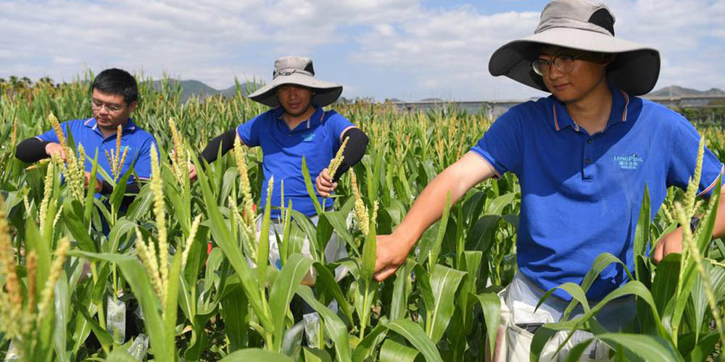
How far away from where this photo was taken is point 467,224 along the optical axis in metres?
2.55

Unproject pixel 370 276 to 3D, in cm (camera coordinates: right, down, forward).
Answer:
(2, 28, 152)

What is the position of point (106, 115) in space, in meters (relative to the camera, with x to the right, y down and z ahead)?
(-1.37, -0.35, 2.82)

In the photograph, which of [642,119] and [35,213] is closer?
[642,119]

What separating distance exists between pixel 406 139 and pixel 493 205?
3307mm

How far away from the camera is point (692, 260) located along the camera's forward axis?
1.13 metres

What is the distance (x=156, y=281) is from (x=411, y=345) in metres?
1.01

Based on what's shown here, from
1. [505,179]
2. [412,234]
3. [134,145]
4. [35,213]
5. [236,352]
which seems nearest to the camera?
[236,352]

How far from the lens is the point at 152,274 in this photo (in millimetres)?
847

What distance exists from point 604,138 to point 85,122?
105 inches

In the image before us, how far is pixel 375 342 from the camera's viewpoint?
1.60 metres

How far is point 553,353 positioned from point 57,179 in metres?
1.64

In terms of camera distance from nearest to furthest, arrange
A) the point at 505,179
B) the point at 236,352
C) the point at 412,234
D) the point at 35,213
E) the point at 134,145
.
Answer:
1. the point at 236,352
2. the point at 412,234
3. the point at 35,213
4. the point at 134,145
5. the point at 505,179

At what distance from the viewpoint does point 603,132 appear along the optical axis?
1658 mm

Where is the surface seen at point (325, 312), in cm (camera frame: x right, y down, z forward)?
(-10, 36, 145)

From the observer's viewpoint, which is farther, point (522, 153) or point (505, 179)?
point (505, 179)

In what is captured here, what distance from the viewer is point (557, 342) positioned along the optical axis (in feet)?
4.99

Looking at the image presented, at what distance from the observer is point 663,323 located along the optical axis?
125cm

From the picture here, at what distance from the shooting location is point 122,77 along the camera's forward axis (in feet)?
9.45

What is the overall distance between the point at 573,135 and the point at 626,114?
0.55 feet

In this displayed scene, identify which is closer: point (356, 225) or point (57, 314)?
point (57, 314)

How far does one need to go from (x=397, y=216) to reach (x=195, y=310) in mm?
918

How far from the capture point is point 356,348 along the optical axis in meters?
1.51
